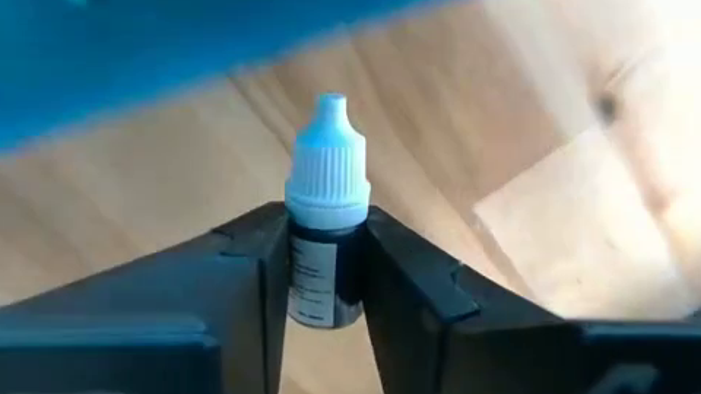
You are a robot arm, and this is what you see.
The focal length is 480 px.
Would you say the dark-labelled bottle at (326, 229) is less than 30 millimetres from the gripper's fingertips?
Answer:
yes
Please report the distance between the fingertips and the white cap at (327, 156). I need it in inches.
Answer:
around 1.0 inches
